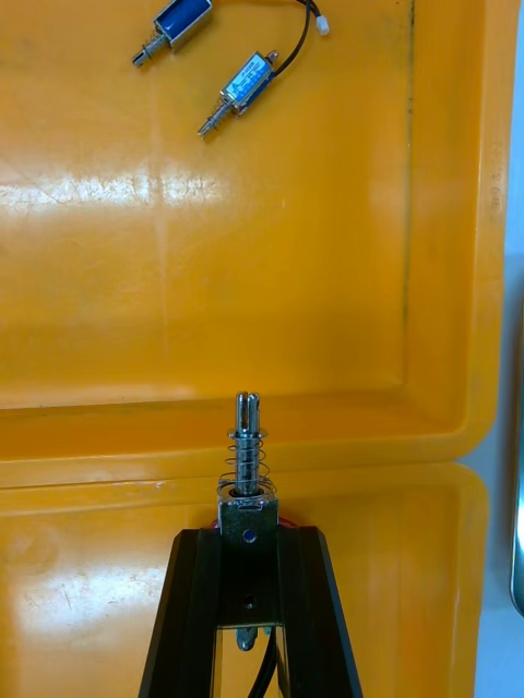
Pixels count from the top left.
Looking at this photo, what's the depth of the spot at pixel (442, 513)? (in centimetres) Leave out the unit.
24.4

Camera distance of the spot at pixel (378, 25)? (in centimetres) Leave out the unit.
24.5

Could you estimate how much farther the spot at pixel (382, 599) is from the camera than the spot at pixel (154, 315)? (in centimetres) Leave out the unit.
4.3

